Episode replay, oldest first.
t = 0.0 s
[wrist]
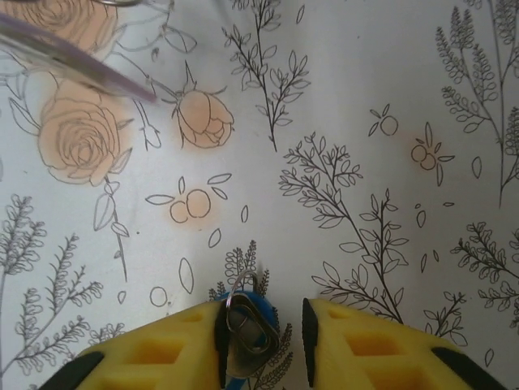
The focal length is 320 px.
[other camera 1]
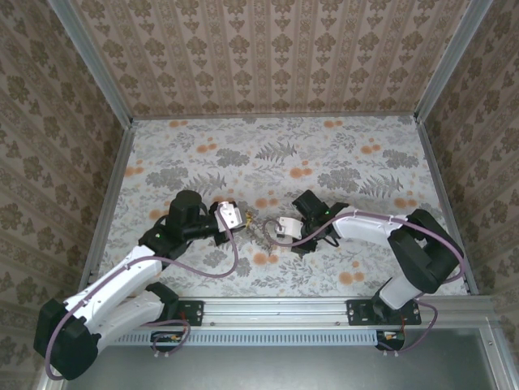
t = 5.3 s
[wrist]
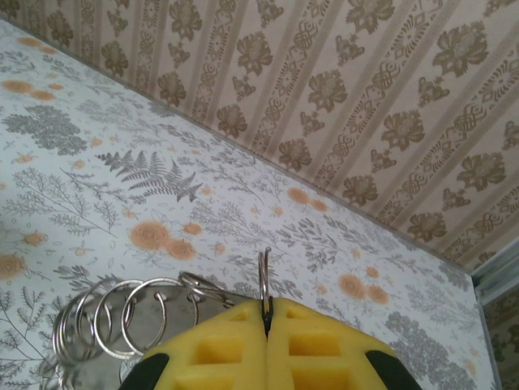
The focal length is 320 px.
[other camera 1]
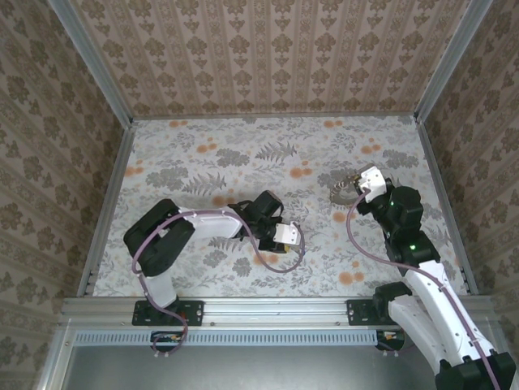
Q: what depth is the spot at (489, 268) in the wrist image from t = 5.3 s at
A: 57.1 cm
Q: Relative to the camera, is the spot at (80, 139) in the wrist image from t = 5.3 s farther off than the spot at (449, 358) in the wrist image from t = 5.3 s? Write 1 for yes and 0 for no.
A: 1
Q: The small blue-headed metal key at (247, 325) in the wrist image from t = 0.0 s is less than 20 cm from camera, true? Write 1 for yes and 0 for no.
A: 1
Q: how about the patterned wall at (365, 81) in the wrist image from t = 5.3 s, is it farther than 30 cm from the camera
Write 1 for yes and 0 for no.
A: 1
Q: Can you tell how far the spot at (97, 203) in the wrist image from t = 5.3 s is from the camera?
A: 40.0 cm
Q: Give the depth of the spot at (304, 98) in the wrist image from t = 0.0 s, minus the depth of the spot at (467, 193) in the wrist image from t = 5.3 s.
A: -43.5 cm
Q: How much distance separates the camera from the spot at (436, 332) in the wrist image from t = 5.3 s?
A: 43.6 cm
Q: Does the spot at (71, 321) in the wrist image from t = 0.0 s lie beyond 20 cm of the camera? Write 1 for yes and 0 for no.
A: 0
